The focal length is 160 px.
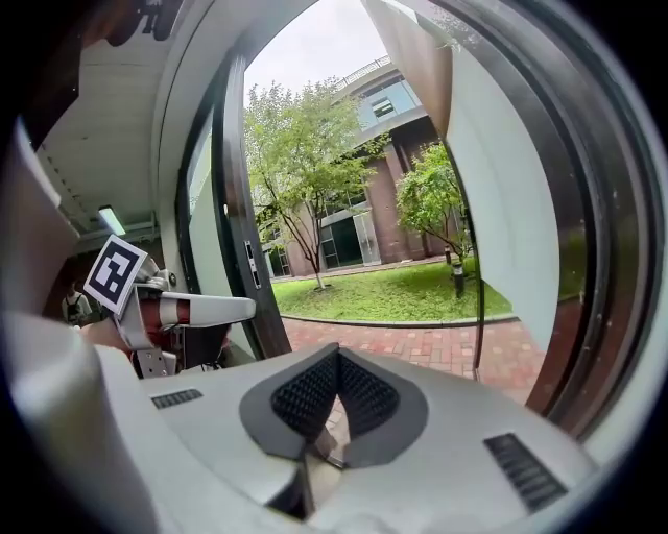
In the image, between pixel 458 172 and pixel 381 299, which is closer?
pixel 458 172

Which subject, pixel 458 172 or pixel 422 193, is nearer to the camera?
pixel 458 172

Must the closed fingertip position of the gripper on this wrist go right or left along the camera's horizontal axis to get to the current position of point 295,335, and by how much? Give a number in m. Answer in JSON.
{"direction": "left", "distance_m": 0.629}

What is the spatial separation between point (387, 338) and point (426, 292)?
132.5 centimetres

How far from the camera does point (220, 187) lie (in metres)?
0.428

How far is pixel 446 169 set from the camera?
1.945 m

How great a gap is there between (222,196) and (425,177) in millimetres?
3069

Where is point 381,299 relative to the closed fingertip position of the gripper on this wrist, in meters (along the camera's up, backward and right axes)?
(-0.605, -2.703, 0.872)

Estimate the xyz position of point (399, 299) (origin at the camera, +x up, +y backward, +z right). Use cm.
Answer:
(-61.6, -258.2, 111.9)

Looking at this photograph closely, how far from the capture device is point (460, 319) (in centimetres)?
143.8

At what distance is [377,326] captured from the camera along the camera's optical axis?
201.4cm

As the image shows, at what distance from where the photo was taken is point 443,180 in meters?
2.099

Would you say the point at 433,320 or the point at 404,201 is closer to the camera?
the point at 433,320

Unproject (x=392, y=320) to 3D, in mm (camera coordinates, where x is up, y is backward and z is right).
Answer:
(-770, -2003, 793)

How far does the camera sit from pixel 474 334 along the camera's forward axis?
1.201 m

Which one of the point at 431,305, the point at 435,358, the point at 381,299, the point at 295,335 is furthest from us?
the point at 381,299

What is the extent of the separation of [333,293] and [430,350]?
2.902m

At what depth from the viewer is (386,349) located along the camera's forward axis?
59.06 inches

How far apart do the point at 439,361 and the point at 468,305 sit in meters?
1.050

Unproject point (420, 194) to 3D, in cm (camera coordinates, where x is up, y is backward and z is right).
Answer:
(135.8, -267.0, 164.7)

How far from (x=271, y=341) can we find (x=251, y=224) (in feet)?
1.312

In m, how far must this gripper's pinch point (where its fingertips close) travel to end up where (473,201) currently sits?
0.885

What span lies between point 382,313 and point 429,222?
189.0cm

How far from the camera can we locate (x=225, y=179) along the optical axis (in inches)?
16.31

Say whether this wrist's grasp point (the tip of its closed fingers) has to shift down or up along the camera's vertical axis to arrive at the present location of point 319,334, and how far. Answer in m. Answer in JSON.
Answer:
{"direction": "down", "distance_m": 1.000}

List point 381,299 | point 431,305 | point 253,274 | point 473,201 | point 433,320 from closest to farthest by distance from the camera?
1. point 253,274
2. point 473,201
3. point 433,320
4. point 431,305
5. point 381,299

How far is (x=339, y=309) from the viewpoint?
2934 mm
